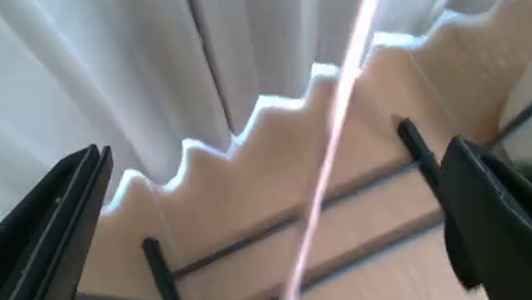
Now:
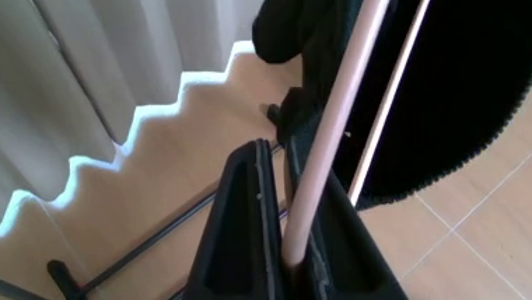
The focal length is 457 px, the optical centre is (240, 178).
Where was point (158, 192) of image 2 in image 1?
[265, 191]
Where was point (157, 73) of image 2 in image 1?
[293, 64]
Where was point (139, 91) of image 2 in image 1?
[266, 80]
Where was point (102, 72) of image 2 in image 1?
[236, 66]
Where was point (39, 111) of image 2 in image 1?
[165, 98]
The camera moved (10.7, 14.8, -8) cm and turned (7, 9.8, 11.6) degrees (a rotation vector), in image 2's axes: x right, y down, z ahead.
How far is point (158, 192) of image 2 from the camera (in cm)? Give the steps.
Same point in image 1: (265, 191)
Lens distortion: small
Corrected for the turn = (265, 191) rotated by (-7, -9.8, -11.6) degrees = (195, 250)
Disparity in y = 250 - 192 = 58 px
Pixels from centre = 250 - 178 = 72 px
Depth = (focal length * move down - pixels from centre * move ahead) / disparity = (457 * 14.8 - 72 * (-8)) / 58 = (6763.6 - (-576)) / 58 = 7339.6 / 58 = 126.5 cm
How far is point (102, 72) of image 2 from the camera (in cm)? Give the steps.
Same point in image 1: (236, 66)
Lens distortion: small
Corrected for the turn = (236, 66) rotated by (-7, -9.8, -11.6) degrees = (141, 133)
Disparity in y = 133 - 72 = 61 px
Pixels from centre = 133 - 178 = -45 px
Depth = (focal length * move down - pixels from centre * move ahead) / disparity = (457 * 14.8 - (-45) * (-8)) / 61 = (6763.6 - 360) / 61 = 6403.6 / 61 = 105.0 cm
